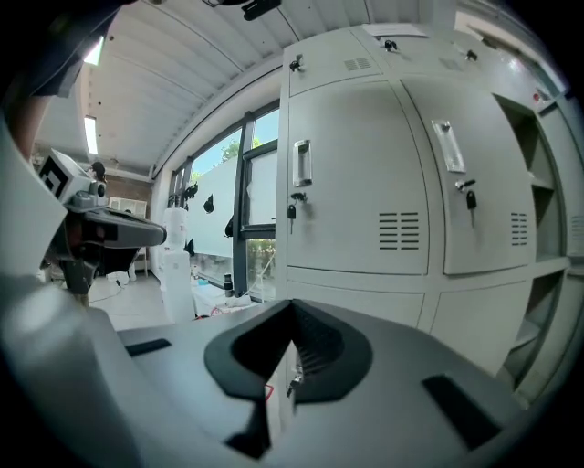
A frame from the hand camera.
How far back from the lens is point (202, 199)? The depth is 183.0 centimeters.
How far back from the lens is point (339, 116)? The depth is 23.0 centimeters.
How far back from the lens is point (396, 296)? The depth is 18.0 centimeters.
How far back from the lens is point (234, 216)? The depth is 130.9 centimeters.
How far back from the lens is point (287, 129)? The depth is 28.9 centimeters.
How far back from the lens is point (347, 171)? The depth is 22.6 centimeters.
